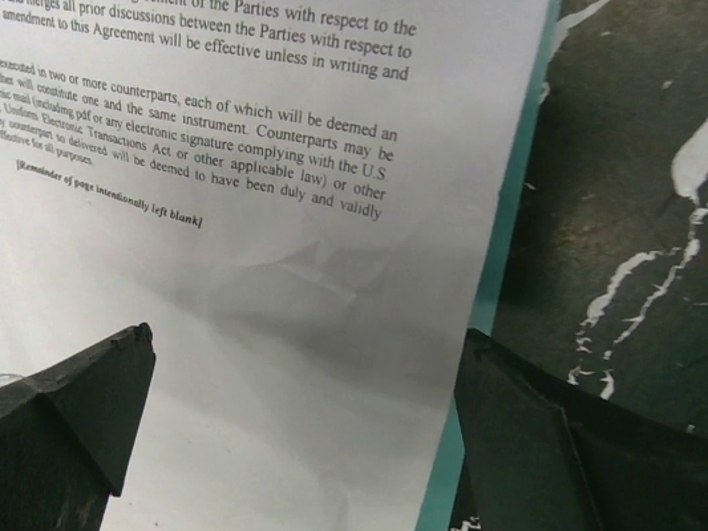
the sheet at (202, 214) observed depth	0.169 m
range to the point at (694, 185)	0.144 m
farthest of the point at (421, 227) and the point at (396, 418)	the point at (396, 418)
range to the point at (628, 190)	0.148 m
